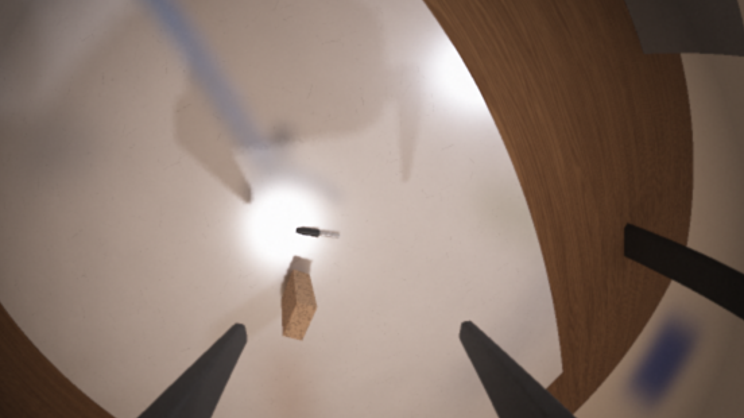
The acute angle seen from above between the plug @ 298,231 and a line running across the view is 13°.
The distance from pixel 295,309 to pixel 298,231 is 6.6 centimeters.
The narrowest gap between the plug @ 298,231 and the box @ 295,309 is 3.2 centimeters.
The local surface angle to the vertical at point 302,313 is 89°.
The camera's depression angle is 68°.
